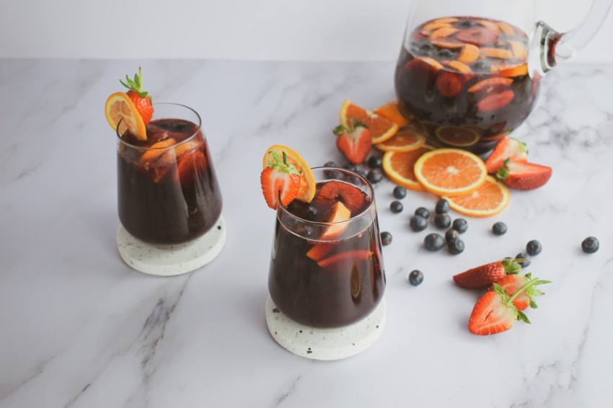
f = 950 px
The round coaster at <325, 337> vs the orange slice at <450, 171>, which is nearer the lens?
Pretty sure it's the round coaster.

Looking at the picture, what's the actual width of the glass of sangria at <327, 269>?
About 3.5 inches, judging by the image.

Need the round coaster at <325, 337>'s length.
That's around 3.5 inches.

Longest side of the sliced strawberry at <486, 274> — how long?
2.2 inches or so.

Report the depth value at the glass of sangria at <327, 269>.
It's roughly 28.3 inches from the lens.

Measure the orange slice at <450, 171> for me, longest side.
That's around 2.8 inches.

